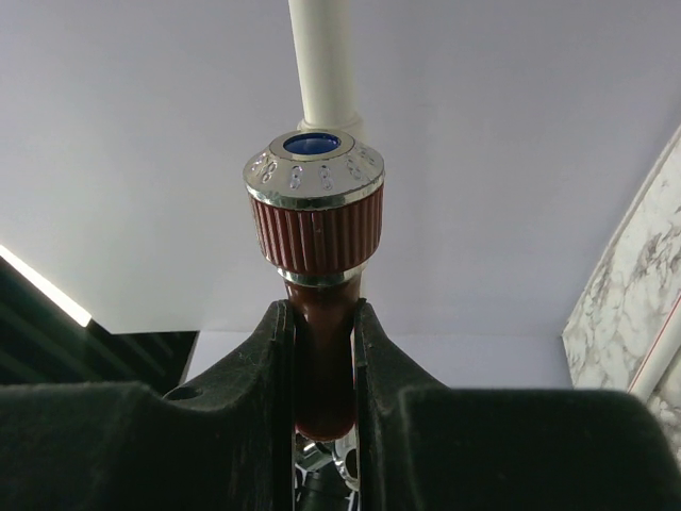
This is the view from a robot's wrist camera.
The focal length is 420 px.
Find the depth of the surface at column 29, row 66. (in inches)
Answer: 21.7
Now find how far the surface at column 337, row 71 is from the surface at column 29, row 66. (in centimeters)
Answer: 58.0
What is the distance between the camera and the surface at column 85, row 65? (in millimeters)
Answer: 544
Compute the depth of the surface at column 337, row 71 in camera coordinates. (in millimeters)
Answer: 186
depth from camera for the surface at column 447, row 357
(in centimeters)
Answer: 102.6
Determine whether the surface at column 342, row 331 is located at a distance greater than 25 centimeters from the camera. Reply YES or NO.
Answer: NO
